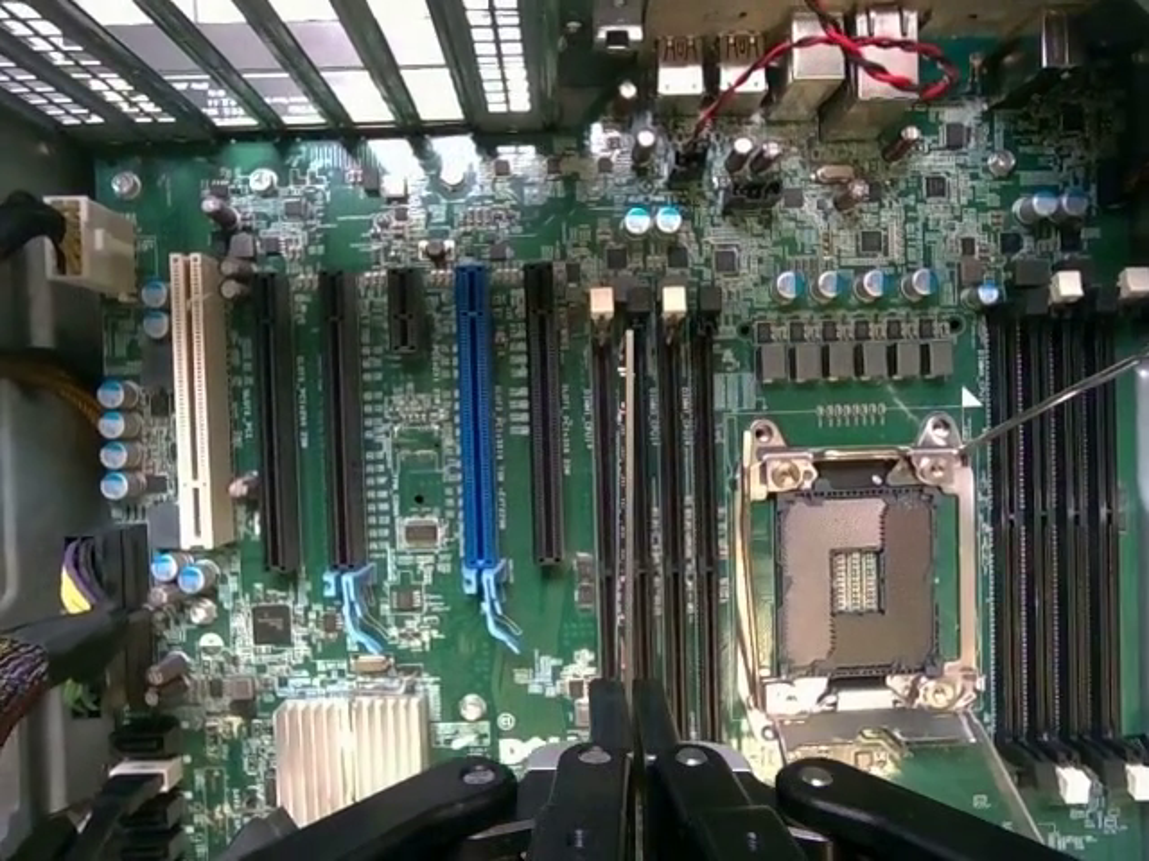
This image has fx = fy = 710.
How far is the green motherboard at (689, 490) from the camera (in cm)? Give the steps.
True size ≈ 31.9 cm
Edge pixels: (117, 511), (1132, 475)
Size in pixels = sqrt((1132 - 117)^2 + (511 - 475)^2) = 1016 px
Depth = focal length * true size / size in pixels = 710 * 31.9 / 1016 = 22.3 cm
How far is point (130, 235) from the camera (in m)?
0.213
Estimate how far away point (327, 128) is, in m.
0.213
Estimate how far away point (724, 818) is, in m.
0.082
